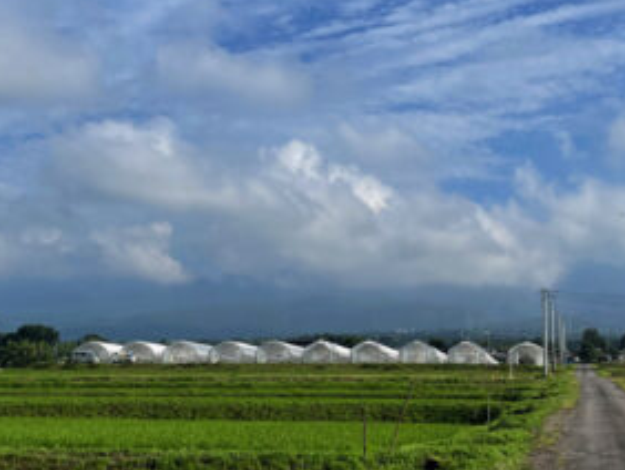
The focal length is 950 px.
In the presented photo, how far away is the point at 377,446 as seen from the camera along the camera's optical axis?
29.2 m

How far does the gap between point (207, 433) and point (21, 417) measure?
457 inches

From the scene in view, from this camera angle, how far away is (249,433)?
32.5 metres

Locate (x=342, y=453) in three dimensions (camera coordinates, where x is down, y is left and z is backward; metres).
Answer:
(5.61, -0.82, -25.16)

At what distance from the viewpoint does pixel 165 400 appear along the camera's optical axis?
1864 inches

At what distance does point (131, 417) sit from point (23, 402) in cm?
810

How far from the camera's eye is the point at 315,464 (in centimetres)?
2402

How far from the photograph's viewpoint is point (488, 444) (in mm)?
25570

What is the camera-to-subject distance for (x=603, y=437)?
2856 cm

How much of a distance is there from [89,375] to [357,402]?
33327 mm

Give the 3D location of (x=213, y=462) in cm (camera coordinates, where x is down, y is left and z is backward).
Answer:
(559, 240, -2430)

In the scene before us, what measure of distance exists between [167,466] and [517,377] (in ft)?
188

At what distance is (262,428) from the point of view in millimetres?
34721

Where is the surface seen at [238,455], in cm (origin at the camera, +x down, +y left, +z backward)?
(549, 181, -2454)

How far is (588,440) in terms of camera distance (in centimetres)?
2802

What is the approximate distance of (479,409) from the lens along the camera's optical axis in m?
43.9
